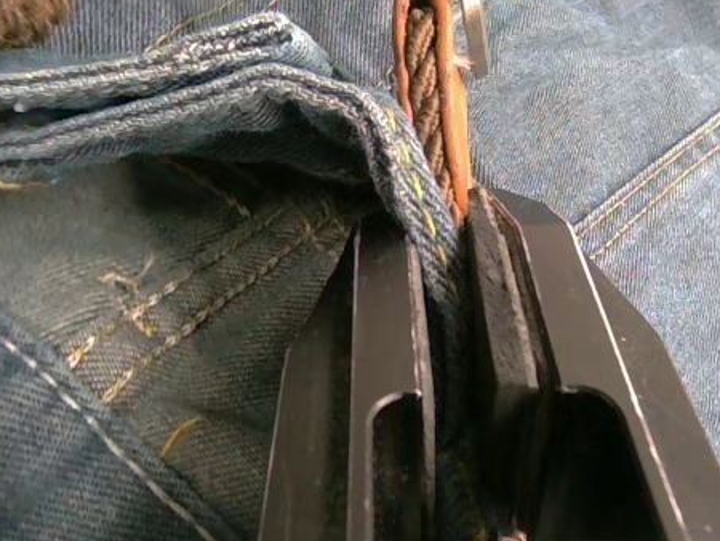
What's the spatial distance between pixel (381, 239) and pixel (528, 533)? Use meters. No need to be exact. 0.04
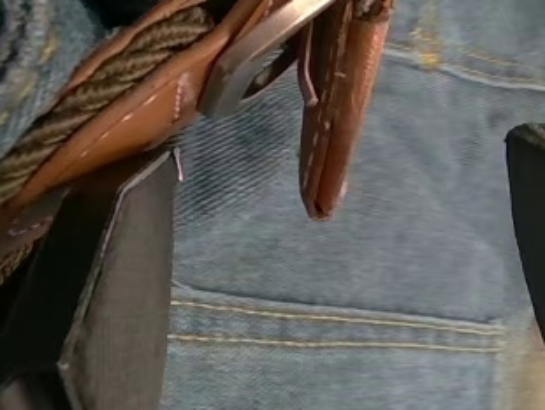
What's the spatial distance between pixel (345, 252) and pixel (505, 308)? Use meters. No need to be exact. 0.09
